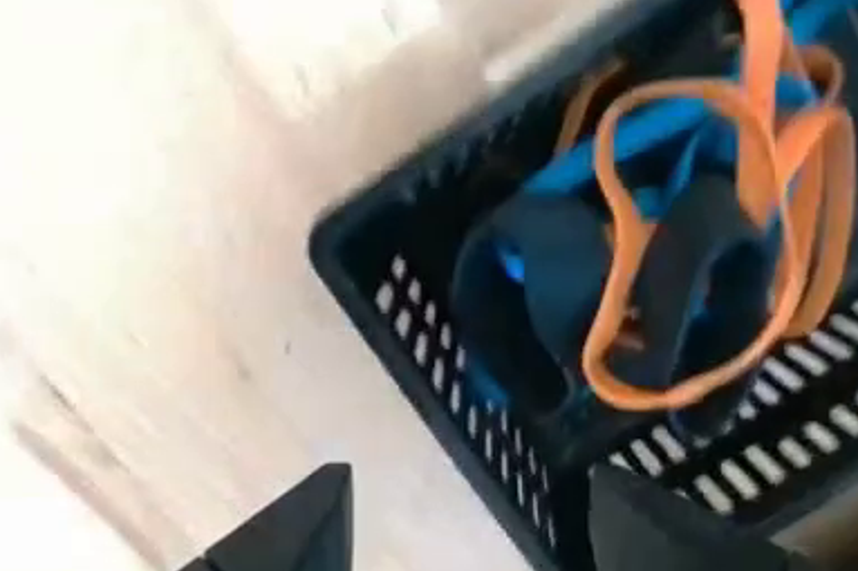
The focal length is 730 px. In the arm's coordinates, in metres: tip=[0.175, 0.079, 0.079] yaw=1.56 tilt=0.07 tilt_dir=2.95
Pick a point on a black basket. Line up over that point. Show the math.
Black basket: pixel (462, 422)
Where the gripper would land: (461, 400)
Gap right in the picture ≈ 0.000 m
Gap up in the picture ≈ -0.005 m
Picture right, in the arm's axes = (cos(yaw), sin(yaw)) = (cos(1.56), sin(1.56)) = (0.011, 1.000)
Picture up, in the arm's axes = (-sin(yaw), cos(yaw)) = (-1.000, 0.011)
Move = gap right × picture right + gap up × picture up = 0.000 × (0.011, 1.000) + (-0.005) × (-1.000, 0.011) = (0.005, 0.000) m
Goal = tip + move = (0.175, 0.079) + (0.005, 0.000) = (0.180, 0.079) m
Distance to move = √(0.005² + 0.000²) = 0.005 m
Already lined up (within 0.02 m)? 0.005 < 0.02, so yes
